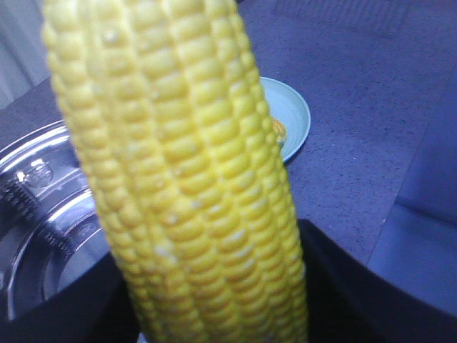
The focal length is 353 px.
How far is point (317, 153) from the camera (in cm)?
49.5
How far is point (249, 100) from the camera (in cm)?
7.8
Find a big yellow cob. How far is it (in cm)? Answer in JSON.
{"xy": [186, 172], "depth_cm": 7.3}
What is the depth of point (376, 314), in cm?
6.7
